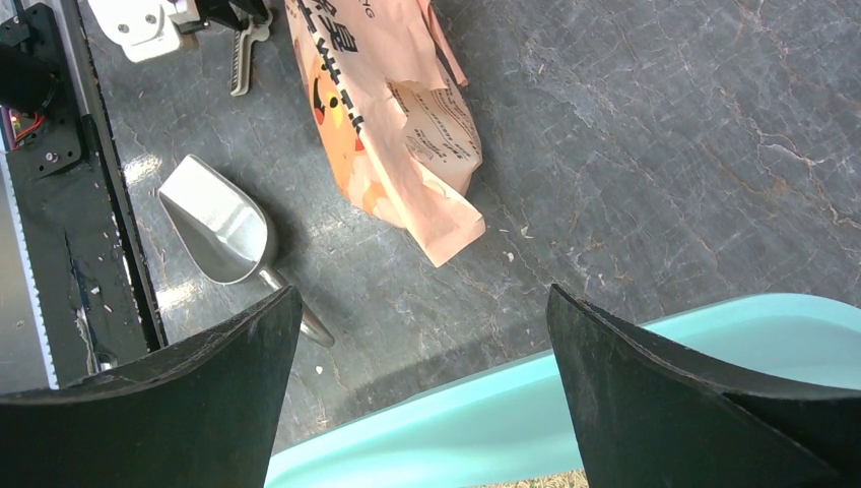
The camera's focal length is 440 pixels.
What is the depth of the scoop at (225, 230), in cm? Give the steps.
Real span ~ 7.6 cm
Opposite edges: (195, 261), (254, 202)
Span in pixels = sqrt((254 - 195)**2 + (261 - 202)**2) = 83 px
Depth = focal length * real span / span in pixels = 440 * 7.6 / 83 = 40.3 cm
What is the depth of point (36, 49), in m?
0.495
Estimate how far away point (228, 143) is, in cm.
44.6
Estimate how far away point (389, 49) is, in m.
0.281
